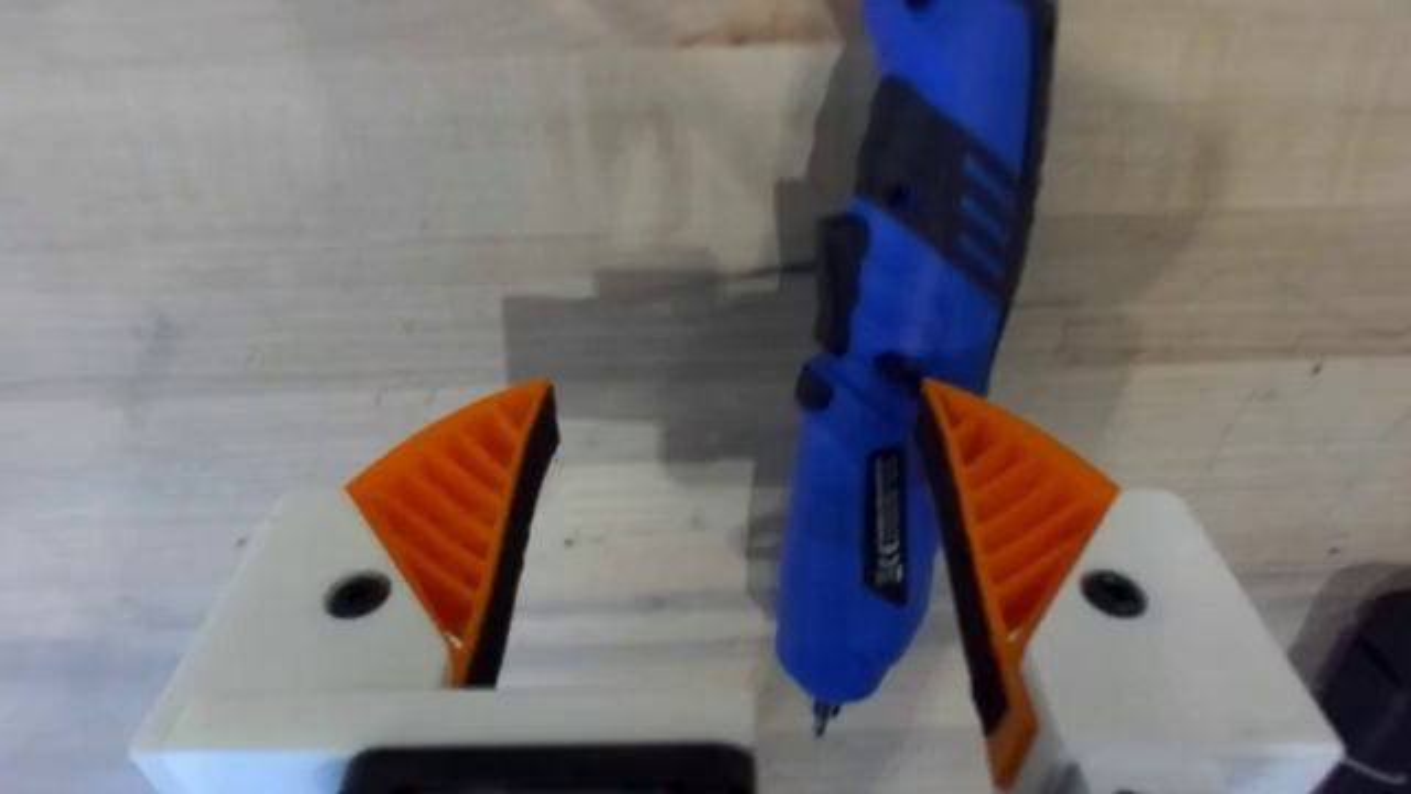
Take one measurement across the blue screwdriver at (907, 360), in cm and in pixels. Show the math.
Physical span ≈ 4.3 cm
Opposite edges: (819, 344), (988, 375)
Span in the image = √((988 − 819)² + (375 − 344)²) = 172 px
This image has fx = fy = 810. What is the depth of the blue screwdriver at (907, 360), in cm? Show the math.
Depth = focal length × physical span / span in the image = 810 × 4.3 / 172 = 20.2 cm
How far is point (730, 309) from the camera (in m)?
0.23
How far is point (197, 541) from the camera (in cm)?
26.6
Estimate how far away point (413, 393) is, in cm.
24.4
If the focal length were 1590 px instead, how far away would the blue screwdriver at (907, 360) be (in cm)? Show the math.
Depth = focal length × physical span / span in the image = 1590 × 4.3 / 172 = 39.8 cm
